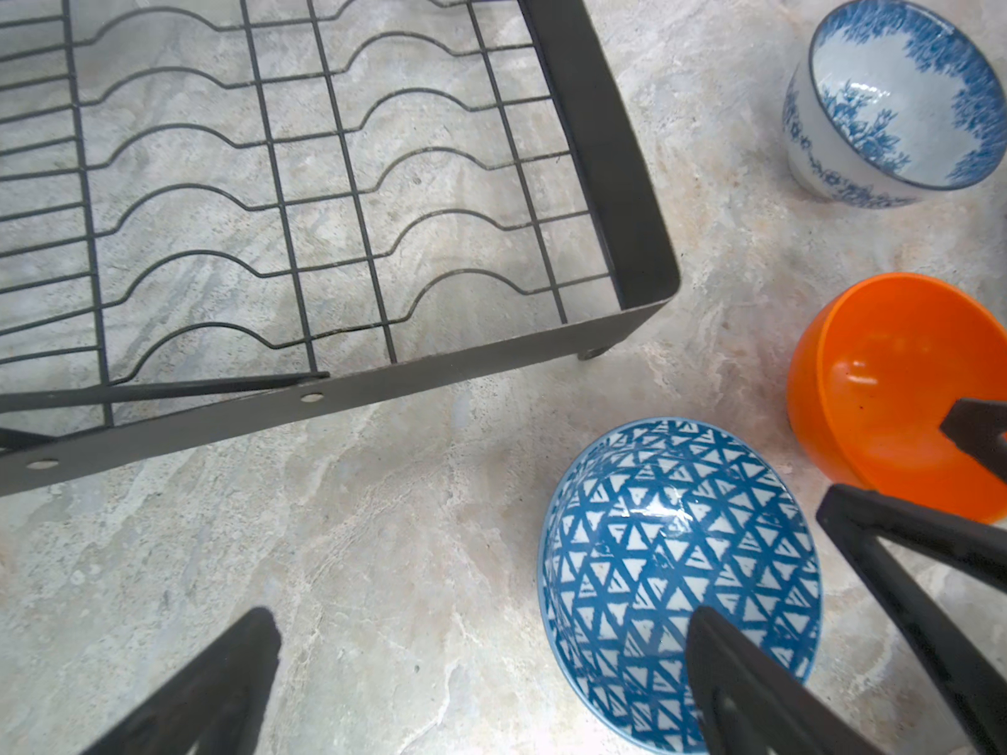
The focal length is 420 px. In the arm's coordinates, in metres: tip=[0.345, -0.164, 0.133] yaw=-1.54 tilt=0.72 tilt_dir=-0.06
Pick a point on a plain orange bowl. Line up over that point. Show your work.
Plain orange bowl: at (904, 347)
Where the gripper would land: (457, 561)
Error right in the image ≈ 0.240 m
Error up in the image ≈ 0.103 m
Image right, in the arm's axes = (cos(yaw), sin(yaw)) = (cos(-1.54), sin(-1.54)) = (0.031, -1.000)
Image up, in the arm's axes = (-sin(yaw), cos(yaw)) = (1.000, 0.031)
Move = error right × image right + error up × image up = 0.240 × (0.031, -1.000) + 0.103 × (1.000, 0.031) = (0.110, -0.237) m
New position = tip + move = (0.345, -0.164) + (0.110, -0.237) = (0.455, -0.401) m
Distance to move = √(0.110² + (-0.237)²) = 0.261 m
Already lined up (within 0.02 m)? 0.261 ≥ 0.02, so no
